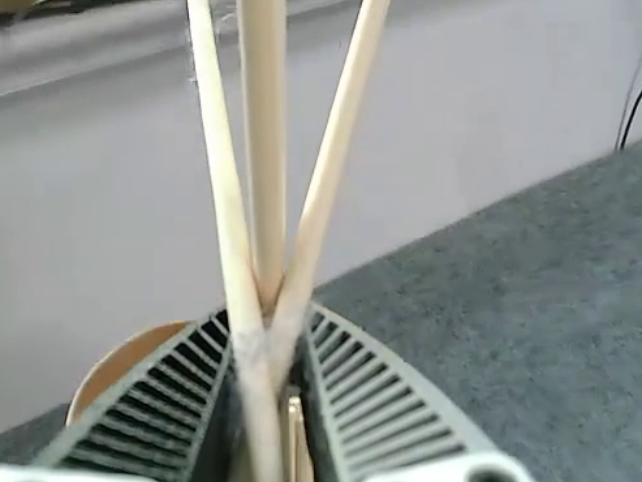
1. In terms of distance to the camera, which is greater: the spot at pixel 528,446 or the spot at pixel 513,352?
the spot at pixel 513,352
2. Is it the case that the spot at pixel 418,287 is closer to the camera than the spot at pixel 14,173? Reply YES or NO.
NO
3. How much deeper does the spot at pixel 629,72 sit in the image than the spot at pixel 199,198? I need it in centimetres.
around 17.7 cm
4. From this vantage point, how far off is the spot at pixel 477,370? I need it in centimetres.
around 42.9 cm
5. distance from the spot at pixel 418,287 to the spot at pixel 199,198? I need it in centimetres.
around 20.1 cm
6. need distance the spot at pixel 513,352 to the spot at pixel 629,72
I need it in centimetres.
around 33.7 cm
